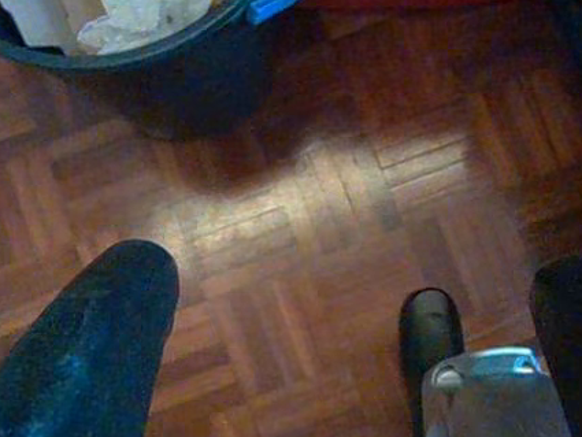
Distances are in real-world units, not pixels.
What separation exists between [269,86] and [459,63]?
226 mm

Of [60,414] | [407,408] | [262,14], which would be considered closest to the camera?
[60,414]

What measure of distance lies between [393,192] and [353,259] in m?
0.091

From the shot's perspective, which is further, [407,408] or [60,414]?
[407,408]

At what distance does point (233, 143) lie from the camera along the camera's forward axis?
0.665m

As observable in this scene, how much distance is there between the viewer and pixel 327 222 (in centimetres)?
64.3

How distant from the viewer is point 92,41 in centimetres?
51.1

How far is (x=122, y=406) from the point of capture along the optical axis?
72 mm

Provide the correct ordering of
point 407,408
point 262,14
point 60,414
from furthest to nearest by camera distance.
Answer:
point 407,408
point 262,14
point 60,414

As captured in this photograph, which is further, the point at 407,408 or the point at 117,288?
the point at 407,408

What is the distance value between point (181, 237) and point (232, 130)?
13.9 cm

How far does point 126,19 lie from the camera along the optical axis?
0.515 m

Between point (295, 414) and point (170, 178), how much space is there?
12.15 inches

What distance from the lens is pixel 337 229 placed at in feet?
2.105

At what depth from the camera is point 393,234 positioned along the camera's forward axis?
25.05 inches

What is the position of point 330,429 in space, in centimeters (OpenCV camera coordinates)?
(4.4, 23.9, 61.4)

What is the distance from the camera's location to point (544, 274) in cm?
9.6

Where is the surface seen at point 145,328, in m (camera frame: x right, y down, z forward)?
(-0.021, 0.016, 0.081)

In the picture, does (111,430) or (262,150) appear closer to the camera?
(111,430)

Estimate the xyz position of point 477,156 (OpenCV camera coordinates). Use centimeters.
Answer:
(21.6, -7.2, 64.2)

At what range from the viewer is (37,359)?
2.52 inches

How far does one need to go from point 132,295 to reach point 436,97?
62.3cm

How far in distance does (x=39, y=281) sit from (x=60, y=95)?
222mm
